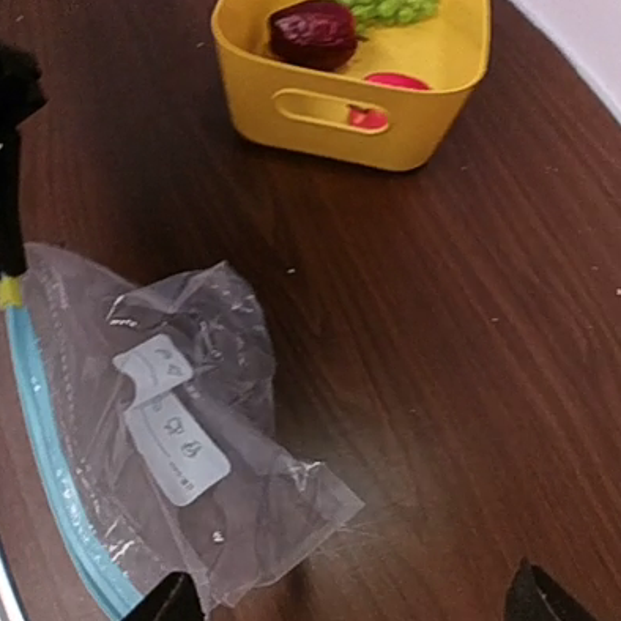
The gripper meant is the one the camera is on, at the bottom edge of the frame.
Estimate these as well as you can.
Shift needed to aim at the yellow basket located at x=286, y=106, excluding any forward motion in m? Roughly is fine. Answer in JSON. Use signs: + is right and down.
Answer:
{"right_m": -0.05, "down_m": -0.08}
Operator question: is the yellow slider on the right of the gripper? Answer in JSON.
Answer:
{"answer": false}
Depth estimate for the yellow basket, please. Report lengths in m. Roughly is fine. Answer in JSON.
Answer:
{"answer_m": 0.38}
